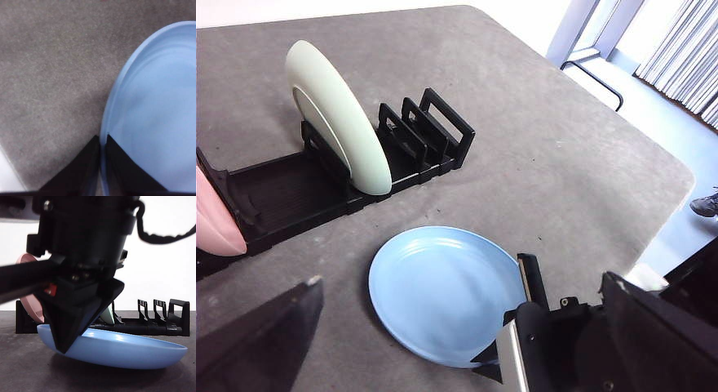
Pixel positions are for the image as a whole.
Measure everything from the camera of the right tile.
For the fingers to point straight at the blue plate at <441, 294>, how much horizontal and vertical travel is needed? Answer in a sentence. The offset is 2.7 cm to the left and 20.2 cm down.
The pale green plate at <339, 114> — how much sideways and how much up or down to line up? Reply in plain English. 12.4 cm to the left and 1.8 cm up in the end effector's frame.
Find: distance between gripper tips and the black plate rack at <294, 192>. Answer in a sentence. I'd put it at 42.9 cm.
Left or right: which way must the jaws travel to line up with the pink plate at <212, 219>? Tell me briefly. Hmm, left.
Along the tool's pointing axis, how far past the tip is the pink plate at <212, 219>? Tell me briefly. 18.5 cm from the fingertips.
